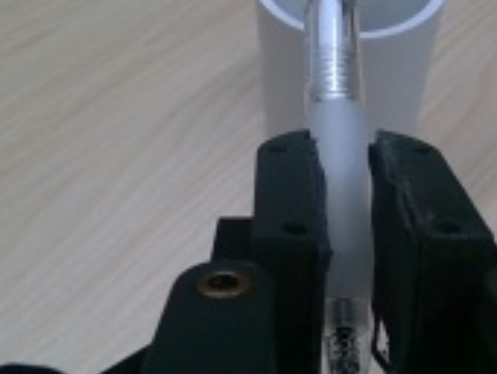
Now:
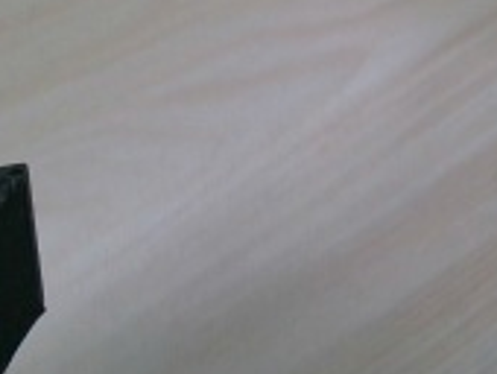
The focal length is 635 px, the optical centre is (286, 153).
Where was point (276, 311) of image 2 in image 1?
out of view
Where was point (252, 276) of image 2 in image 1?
out of view
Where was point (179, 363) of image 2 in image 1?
out of view
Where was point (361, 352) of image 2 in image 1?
out of view
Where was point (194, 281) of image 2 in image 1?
out of view
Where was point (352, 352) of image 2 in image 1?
out of view
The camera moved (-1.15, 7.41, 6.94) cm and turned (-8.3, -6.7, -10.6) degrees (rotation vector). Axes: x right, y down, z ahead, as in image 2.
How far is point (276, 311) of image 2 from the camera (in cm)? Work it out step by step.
In image 1: out of view, so can't triangulate
Estimated depth: about 16.7 cm
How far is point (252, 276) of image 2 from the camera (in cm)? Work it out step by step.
In image 1: out of view, so can't triangulate
Estimated depth: about 17.3 cm
